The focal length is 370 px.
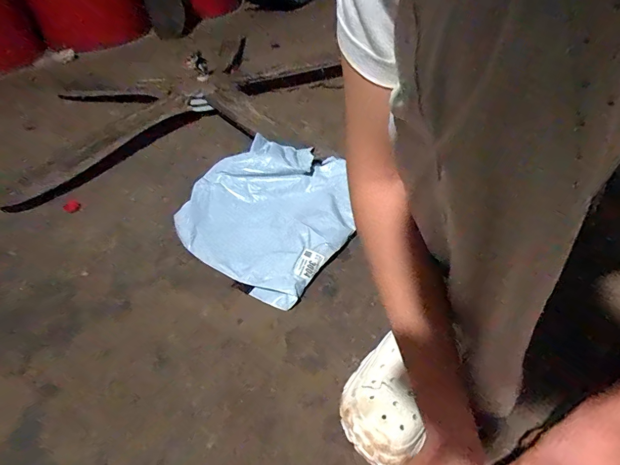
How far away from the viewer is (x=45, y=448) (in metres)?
0.501

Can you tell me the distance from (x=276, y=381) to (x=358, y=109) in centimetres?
40.8

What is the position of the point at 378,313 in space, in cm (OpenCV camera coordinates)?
(11.2, 13.1, 60.9)

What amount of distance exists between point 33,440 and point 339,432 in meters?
0.416

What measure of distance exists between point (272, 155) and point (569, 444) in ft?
2.268

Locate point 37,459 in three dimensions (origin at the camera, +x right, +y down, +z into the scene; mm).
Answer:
(-358, 298, 491)

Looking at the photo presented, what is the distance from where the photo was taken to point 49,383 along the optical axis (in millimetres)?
563

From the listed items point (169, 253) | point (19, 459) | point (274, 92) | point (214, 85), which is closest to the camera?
point (19, 459)

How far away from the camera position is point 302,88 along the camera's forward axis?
1.391m

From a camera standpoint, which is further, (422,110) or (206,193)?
(206,193)

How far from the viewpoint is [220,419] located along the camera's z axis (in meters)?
0.519

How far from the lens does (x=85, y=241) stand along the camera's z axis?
0.779m

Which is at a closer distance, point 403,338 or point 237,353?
point 403,338

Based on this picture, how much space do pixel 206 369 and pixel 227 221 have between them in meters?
0.309

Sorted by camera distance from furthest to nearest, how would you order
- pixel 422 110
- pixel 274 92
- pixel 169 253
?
pixel 274 92
pixel 169 253
pixel 422 110

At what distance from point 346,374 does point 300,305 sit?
0.145 m

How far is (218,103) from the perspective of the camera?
47.58 inches

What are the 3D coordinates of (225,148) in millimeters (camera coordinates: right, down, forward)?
(-281, -278, 1240)

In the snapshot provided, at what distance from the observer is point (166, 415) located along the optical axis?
525mm

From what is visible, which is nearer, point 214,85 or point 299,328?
point 299,328

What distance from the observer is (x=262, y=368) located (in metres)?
0.569

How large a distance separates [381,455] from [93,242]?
2.247 ft

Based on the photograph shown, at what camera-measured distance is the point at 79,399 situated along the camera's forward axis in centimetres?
55.2
